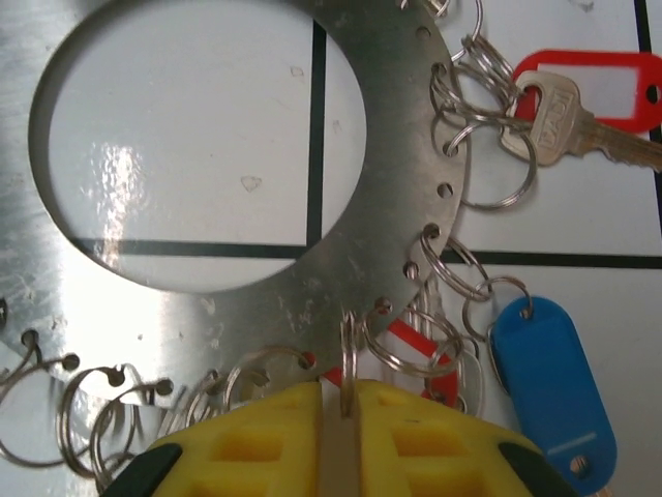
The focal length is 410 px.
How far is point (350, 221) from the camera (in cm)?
10.7
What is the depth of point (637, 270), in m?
0.112
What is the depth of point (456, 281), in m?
0.108
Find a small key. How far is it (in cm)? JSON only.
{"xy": [564, 128], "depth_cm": 11.7}
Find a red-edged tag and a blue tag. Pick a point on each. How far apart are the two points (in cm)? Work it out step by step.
Red-edged tag: at (622, 59), depth: about 12.3 cm
Blue tag: at (541, 361), depth: about 10.3 cm
Gap across the image: about 9.3 cm
Depth gap = 12.3 - 10.3 = 2.0 cm
Distance = sqrt(gap across the image^2 + depth gap^2) = sqrt(9.3^2 + 2.0^2) = 9.5 cm
